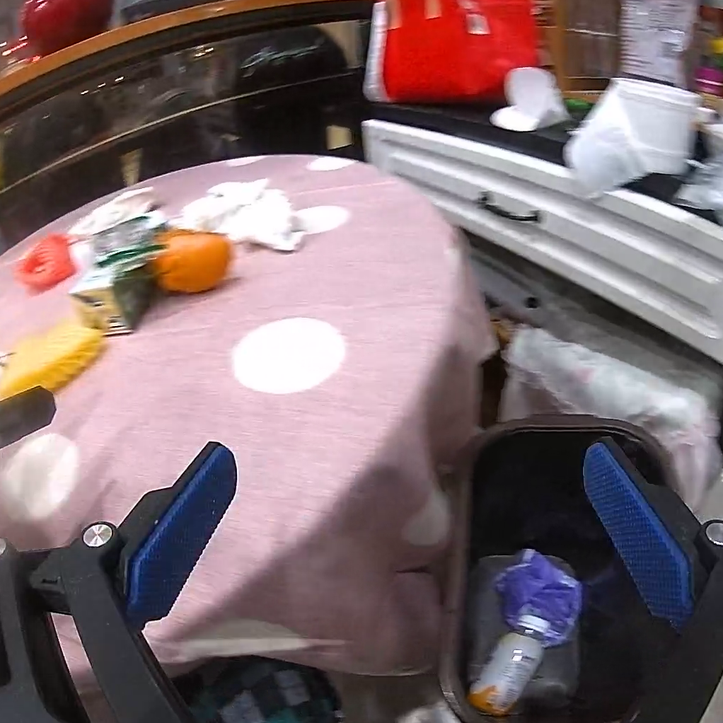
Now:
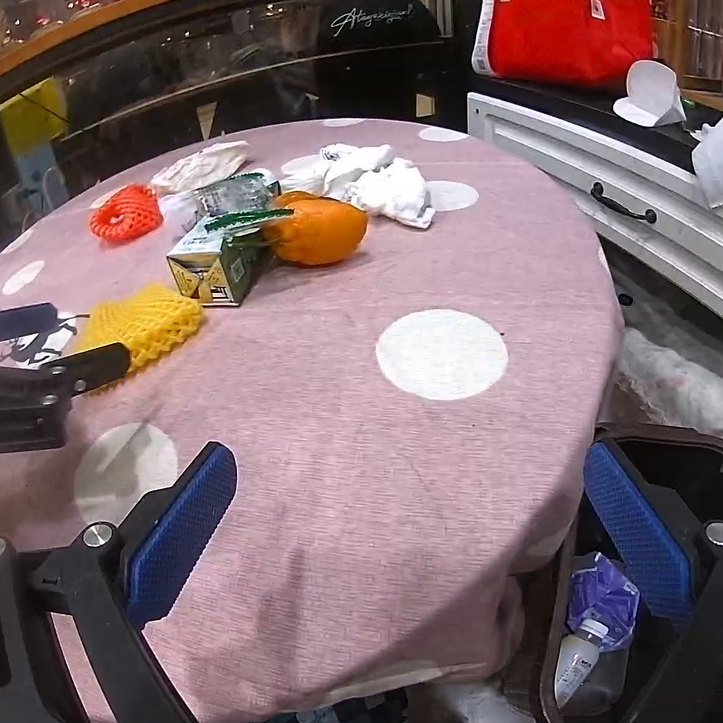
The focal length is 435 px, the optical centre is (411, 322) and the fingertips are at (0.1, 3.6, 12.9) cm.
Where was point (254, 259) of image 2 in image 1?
[144, 291]
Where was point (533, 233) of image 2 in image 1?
[391, 243]
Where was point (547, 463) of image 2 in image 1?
[367, 439]
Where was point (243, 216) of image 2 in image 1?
[128, 253]
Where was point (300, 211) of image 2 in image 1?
[176, 245]
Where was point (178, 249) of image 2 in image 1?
[79, 287]
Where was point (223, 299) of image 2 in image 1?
[119, 328]
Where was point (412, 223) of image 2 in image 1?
[279, 247]
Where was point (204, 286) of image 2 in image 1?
[102, 317]
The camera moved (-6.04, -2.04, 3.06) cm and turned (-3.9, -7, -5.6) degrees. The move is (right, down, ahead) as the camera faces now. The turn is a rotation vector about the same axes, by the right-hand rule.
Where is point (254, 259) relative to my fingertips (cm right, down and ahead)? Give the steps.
Same point in image 1: (144, 291)
Lens distortion: too large to triangulate
Estimated depth ≈ 29.0 cm
Right of the camera ≈ -11.1 cm
Down from the camera ≈ -4.4 cm
From the fingertips = (right, down, depth) − fingertips = (-11.1, -4.4, 29.0) − (0.1, 3.6, 12.9) = (-11.2, -8.0, 16.1) cm
If I closed now, would that point be between the fingertips? no
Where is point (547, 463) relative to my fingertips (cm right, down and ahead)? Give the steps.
Same point in image 1: (367, 439)
Lens distortion: too large to triangulate
Estimated depth ≈ 17.8 cm
Right of the camera ≈ 6.0 cm
Down from the camera ≈ 6.2 cm
From the fingertips = (right, down, depth) − fingertips = (6.0, 6.2, 17.8) − (0.1, 3.6, 12.9) = (5.9, 2.6, 4.9) cm
If I closed now, would that point be between the fingertips? no
